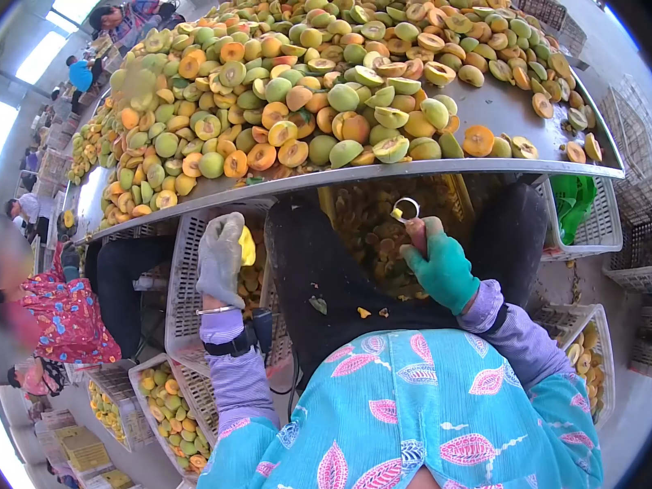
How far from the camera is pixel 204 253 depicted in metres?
0.318

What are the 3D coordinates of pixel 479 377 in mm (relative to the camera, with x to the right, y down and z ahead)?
(162, 135, 197)

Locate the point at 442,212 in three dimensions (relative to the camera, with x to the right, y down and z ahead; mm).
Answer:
(277, -78, 547)

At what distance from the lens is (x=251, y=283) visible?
2.499 feet

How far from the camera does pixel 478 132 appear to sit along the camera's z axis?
0.351m

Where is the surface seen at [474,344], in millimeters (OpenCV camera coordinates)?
(176, 115, 239)

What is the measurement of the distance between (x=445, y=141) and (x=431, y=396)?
36.9 cm

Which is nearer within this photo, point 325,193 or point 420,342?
point 420,342

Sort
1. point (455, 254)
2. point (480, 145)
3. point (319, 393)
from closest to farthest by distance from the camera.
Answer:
point (319, 393) < point (455, 254) < point (480, 145)

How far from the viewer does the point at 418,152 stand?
367 millimetres

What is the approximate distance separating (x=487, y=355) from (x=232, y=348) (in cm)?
32.8

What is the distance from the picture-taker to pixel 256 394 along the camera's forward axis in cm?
30.6

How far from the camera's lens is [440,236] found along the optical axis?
300mm

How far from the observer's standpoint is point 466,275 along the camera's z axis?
0.912 ft

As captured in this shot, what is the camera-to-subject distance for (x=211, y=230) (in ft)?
1.144

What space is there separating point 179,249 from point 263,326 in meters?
0.477

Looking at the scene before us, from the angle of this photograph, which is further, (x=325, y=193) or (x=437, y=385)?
(x=325, y=193)

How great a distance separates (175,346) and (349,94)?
32.34 inches

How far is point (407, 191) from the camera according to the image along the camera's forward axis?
612 millimetres

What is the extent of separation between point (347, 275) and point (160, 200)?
476mm

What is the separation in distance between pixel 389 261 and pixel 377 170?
23.6cm

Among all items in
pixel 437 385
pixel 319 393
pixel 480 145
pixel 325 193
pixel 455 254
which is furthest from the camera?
pixel 325 193

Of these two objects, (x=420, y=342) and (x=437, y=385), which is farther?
(x=420, y=342)
